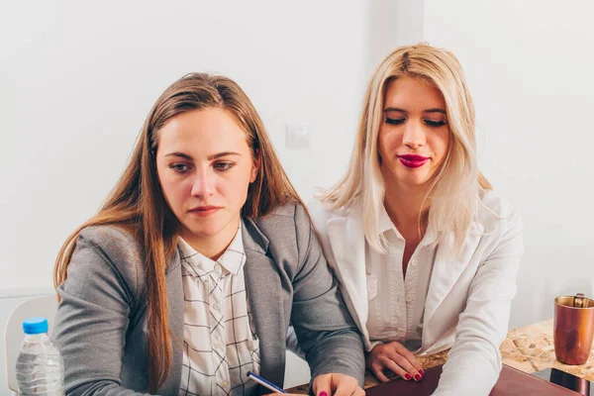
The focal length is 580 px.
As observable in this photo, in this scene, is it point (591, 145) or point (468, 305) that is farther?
point (591, 145)

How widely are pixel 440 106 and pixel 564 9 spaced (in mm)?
1184

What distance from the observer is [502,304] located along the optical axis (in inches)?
46.6

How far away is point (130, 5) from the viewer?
199 centimetres

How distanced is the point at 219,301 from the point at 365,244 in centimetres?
36

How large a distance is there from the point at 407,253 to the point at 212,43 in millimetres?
1240

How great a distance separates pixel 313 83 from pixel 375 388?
1.54 m

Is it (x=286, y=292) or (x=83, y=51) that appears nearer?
(x=286, y=292)

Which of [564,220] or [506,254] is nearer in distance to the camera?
[506,254]

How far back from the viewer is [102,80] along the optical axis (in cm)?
199

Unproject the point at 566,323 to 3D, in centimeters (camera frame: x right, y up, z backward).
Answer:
(56, -26, -122)

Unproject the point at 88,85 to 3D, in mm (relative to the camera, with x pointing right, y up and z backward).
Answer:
(-702, 379, -1970)

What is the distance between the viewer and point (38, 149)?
6.30 ft

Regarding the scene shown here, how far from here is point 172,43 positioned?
208cm

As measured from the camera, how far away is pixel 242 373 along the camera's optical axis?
1.07 m

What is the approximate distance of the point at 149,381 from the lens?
39.1 inches

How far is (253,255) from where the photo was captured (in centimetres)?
111

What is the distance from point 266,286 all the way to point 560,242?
1.43 meters

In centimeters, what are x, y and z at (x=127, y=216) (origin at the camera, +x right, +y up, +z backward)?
(-30, -3, -103)

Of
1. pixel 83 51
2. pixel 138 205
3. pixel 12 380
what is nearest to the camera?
pixel 138 205

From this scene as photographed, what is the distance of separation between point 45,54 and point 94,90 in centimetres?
19

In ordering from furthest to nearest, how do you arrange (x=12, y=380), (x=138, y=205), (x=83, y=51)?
(x=83, y=51) > (x=12, y=380) > (x=138, y=205)

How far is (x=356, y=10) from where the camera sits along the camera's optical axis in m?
2.42
